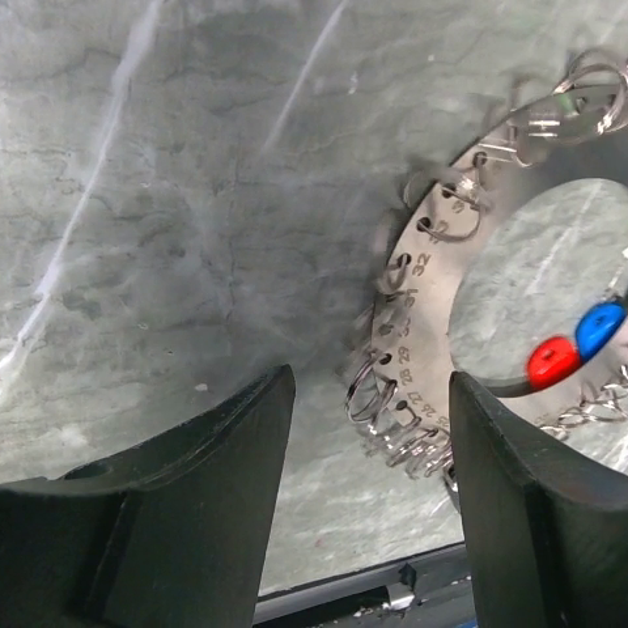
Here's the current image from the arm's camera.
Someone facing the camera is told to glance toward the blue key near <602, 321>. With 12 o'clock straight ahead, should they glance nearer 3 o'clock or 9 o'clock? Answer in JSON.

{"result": "9 o'clock"}

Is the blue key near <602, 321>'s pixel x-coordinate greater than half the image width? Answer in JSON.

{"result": "yes"}

